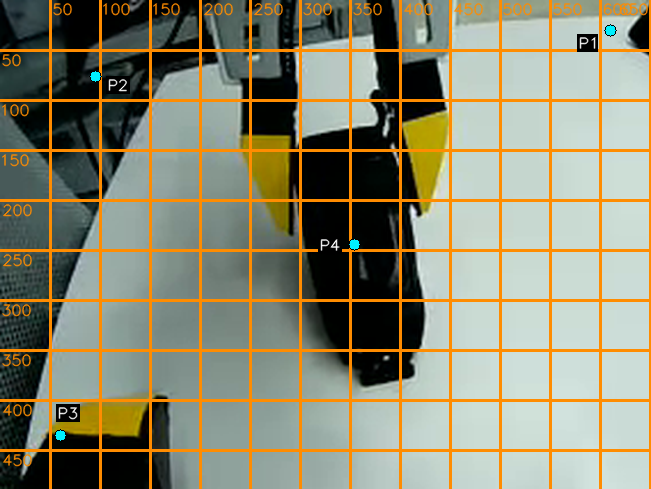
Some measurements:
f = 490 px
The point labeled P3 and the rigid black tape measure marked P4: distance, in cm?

12.5 centimeters

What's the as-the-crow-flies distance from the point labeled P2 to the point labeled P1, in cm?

152.8 centimeters

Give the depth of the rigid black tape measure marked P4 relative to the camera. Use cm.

18.4 centimeters

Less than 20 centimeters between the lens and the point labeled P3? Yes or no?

Yes

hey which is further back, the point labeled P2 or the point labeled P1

The point labeled P2

